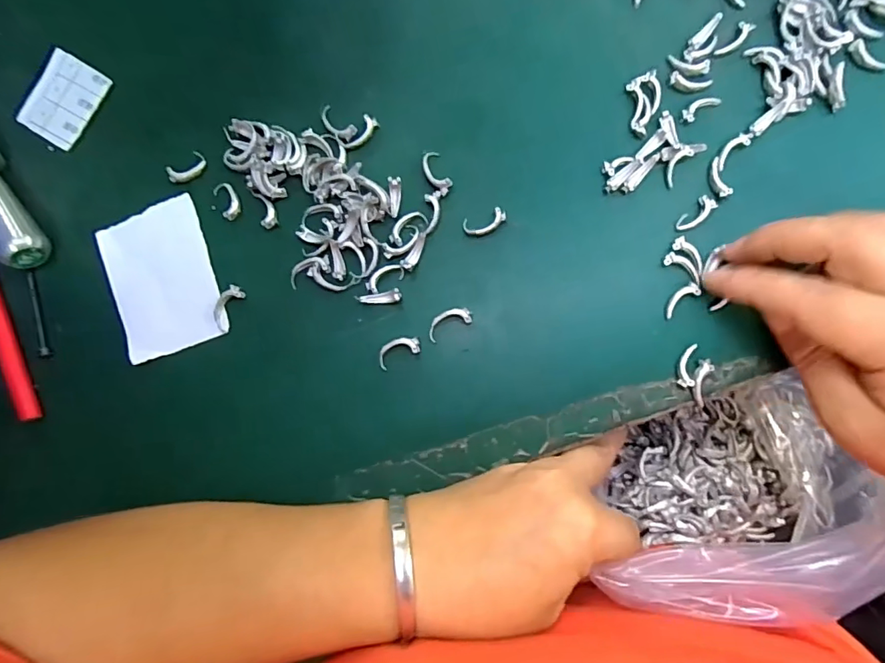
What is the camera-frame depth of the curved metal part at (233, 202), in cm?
26.1
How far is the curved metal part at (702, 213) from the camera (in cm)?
24.1
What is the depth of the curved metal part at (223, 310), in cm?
25.9
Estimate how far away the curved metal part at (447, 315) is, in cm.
24.9
